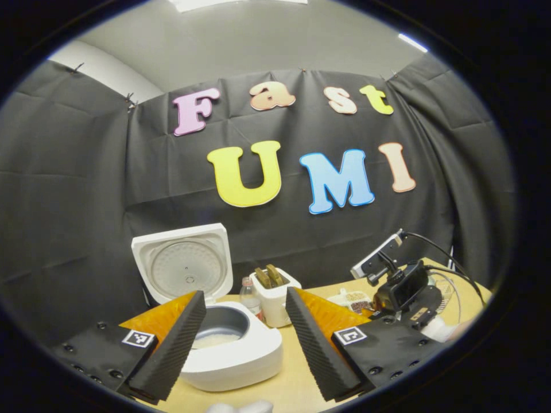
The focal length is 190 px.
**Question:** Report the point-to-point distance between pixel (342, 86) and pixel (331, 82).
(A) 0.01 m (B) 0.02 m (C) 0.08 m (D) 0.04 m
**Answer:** (C)

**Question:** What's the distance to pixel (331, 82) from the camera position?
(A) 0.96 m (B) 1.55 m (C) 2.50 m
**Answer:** (A)

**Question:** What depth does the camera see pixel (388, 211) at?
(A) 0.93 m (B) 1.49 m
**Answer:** (A)

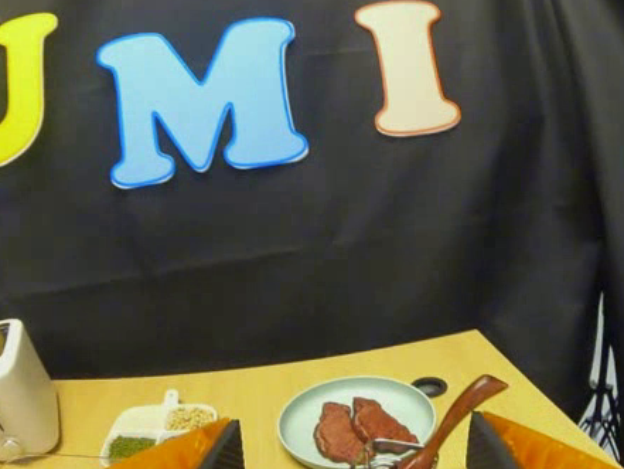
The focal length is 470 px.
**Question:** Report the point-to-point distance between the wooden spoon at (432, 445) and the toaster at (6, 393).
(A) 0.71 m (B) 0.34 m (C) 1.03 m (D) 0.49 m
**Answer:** (D)

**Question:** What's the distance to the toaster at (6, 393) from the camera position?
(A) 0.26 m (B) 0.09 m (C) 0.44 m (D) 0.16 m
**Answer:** (C)

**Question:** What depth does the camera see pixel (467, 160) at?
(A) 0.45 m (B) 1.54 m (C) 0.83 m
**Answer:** (C)

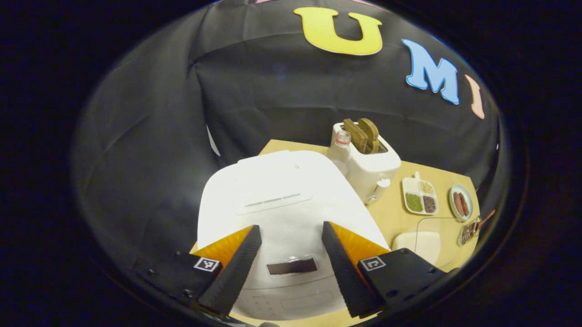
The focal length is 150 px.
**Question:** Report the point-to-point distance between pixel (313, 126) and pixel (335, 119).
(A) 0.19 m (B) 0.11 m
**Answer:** (B)

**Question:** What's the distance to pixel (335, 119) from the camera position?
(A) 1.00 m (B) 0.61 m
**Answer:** (B)

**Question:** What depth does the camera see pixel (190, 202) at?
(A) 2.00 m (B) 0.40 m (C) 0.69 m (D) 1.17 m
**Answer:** (C)

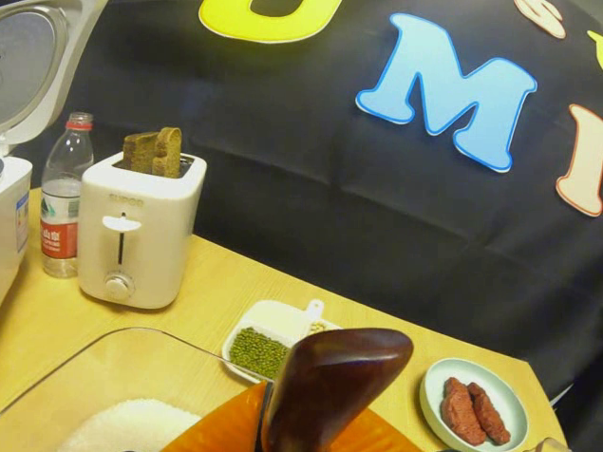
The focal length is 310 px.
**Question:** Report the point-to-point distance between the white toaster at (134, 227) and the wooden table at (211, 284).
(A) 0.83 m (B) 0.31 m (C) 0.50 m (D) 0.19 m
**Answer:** (D)

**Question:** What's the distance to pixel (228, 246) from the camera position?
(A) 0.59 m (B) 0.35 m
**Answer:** (A)

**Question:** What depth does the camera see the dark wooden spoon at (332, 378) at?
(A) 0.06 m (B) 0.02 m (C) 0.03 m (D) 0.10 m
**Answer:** (A)

